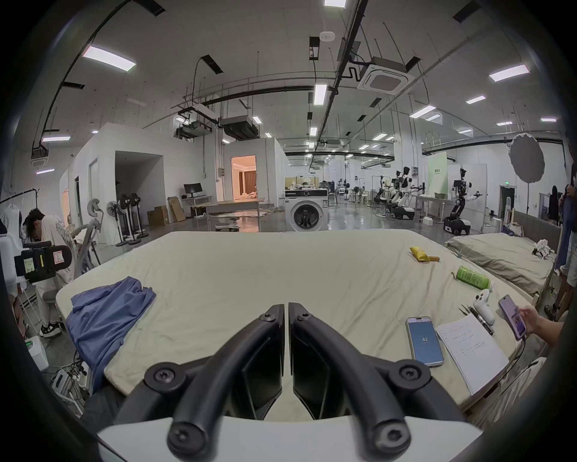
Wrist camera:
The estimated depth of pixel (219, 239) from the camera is one hundred six centimetres.
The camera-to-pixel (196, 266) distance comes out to sixty-eight centimetres.
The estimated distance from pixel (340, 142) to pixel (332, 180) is two hundred eight centimetres.
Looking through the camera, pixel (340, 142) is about seven hundred fifty-six centimetres away.
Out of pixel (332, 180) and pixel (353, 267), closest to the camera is pixel (353, 267).
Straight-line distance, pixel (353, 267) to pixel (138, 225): five hundred seventy-one centimetres.
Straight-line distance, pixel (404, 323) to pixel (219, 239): one hundred six centimetres.
